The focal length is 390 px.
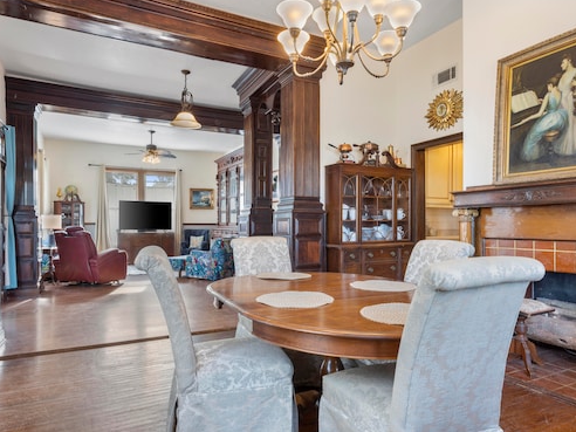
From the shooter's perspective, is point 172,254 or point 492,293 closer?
point 492,293

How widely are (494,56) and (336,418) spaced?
3086 millimetres

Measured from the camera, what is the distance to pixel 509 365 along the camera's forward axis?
2.74 metres

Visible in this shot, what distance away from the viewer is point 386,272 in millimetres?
4578

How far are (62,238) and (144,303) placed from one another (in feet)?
7.23

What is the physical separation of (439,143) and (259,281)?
305 cm

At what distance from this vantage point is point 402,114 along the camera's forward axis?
4.83 metres

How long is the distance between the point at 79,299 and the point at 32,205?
1609mm

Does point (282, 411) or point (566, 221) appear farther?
point (566, 221)

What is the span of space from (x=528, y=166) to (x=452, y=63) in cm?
191

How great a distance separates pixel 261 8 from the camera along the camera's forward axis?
3756mm

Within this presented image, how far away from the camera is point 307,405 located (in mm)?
1945

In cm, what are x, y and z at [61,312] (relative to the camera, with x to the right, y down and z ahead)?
(-259, 110, 447)

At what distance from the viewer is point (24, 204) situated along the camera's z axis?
5.63m

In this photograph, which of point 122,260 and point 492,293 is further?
point 122,260

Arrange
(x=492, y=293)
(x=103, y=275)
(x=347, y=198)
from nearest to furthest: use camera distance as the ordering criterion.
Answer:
(x=492, y=293)
(x=347, y=198)
(x=103, y=275)

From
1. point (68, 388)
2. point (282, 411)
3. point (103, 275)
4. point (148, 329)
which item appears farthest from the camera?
point (103, 275)

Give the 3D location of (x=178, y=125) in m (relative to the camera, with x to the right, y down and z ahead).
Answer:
(-1.52, -1.25, 5.46)

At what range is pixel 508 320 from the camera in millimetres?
1177

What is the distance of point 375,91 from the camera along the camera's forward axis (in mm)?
4772

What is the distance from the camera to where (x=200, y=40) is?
3.76 meters

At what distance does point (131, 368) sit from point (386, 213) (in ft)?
10.7

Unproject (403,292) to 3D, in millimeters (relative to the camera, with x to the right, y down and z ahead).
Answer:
(601, 396, 1977)
